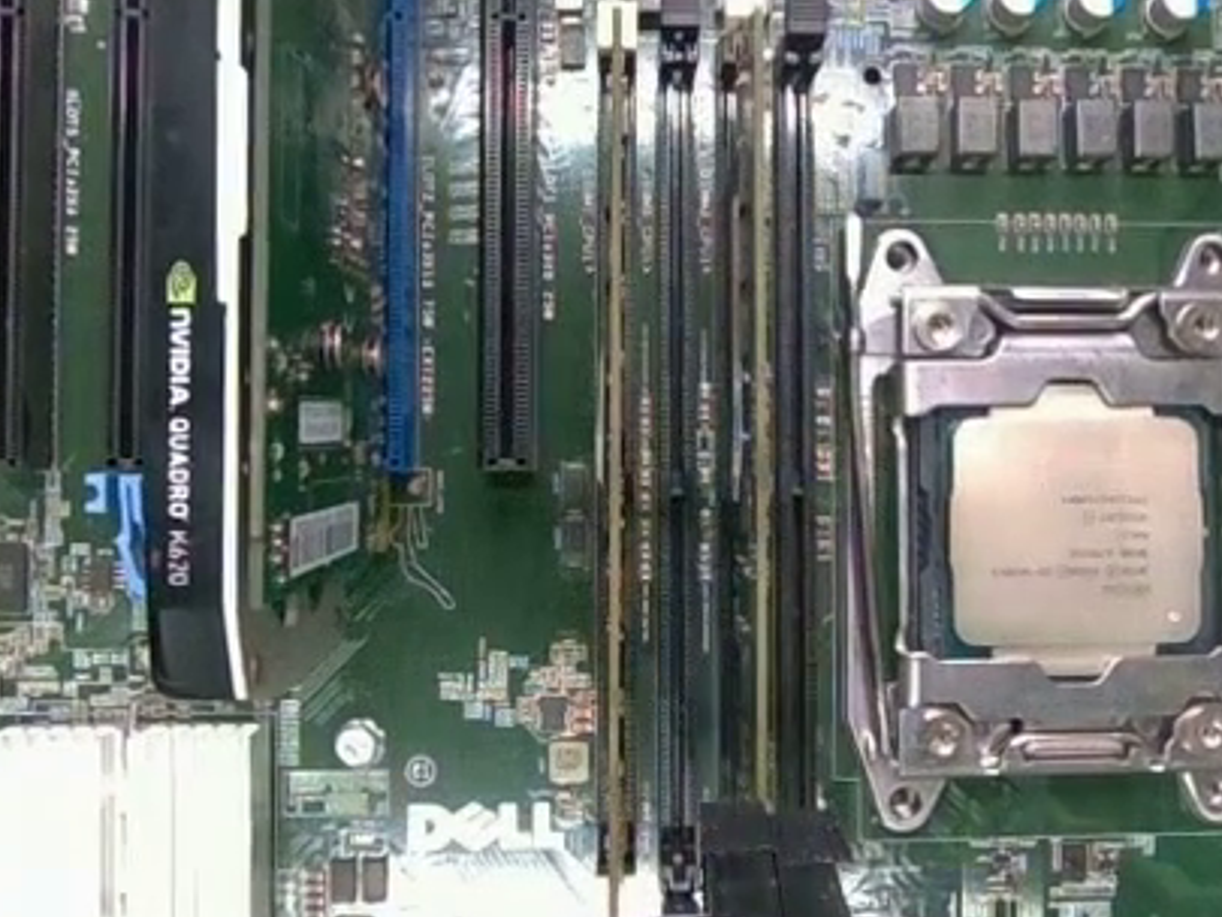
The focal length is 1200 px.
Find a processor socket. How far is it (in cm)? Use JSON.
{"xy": [1075, 526], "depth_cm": 20.2}
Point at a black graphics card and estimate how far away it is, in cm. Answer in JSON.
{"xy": [188, 266], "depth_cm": 13.5}
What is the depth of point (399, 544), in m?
0.204
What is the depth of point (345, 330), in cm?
16.7
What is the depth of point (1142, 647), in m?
0.202
